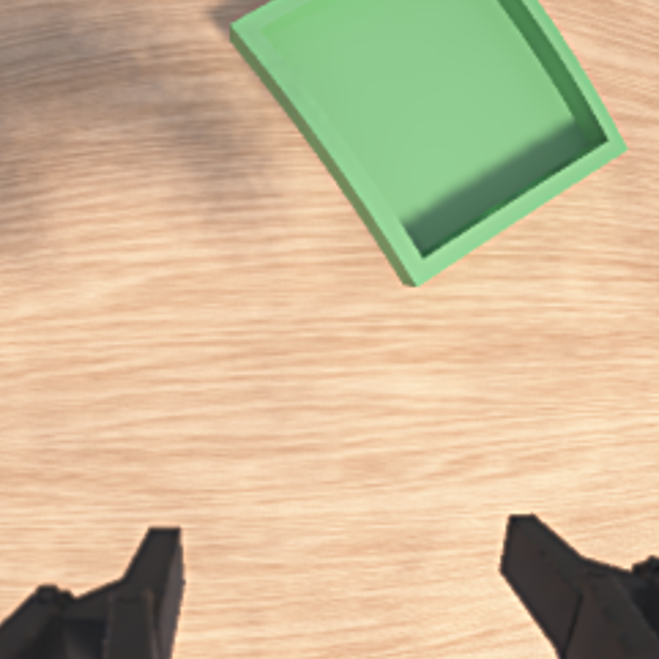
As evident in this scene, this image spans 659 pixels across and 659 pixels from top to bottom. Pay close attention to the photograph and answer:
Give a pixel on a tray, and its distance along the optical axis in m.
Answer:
(430, 91), 0.217 m

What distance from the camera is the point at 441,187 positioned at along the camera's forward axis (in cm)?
22.2

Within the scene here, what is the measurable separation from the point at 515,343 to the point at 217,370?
0.123m

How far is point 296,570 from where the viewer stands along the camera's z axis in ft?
0.764

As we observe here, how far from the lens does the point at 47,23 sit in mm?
193

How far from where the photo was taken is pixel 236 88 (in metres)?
0.208

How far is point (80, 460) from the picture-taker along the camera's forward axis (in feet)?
0.698

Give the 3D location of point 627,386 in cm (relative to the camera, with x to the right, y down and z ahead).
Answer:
(14.0, 2.1, 24.9)

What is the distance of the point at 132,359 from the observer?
213 mm

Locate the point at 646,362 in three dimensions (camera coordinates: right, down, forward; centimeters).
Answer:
(15.1, 0.9, 24.9)

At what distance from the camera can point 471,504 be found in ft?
0.795

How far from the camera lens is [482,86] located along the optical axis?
0.722 feet

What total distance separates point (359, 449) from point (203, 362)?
0.234ft
